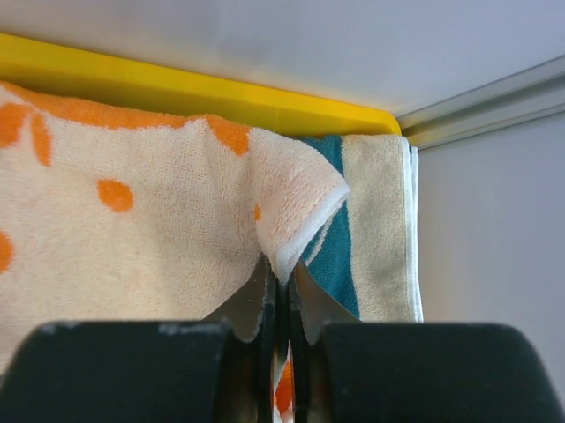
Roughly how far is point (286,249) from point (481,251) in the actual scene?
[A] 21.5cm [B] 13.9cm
[A] 21.5cm
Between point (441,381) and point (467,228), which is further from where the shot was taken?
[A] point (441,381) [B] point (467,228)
[B] point (467,228)
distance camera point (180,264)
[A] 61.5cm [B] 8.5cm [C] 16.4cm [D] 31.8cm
[C] 16.4cm
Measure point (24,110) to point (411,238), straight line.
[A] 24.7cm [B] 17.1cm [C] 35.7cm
[A] 24.7cm
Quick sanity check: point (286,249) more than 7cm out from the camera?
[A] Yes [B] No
[A] Yes
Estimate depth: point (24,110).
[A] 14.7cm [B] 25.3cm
[A] 14.7cm
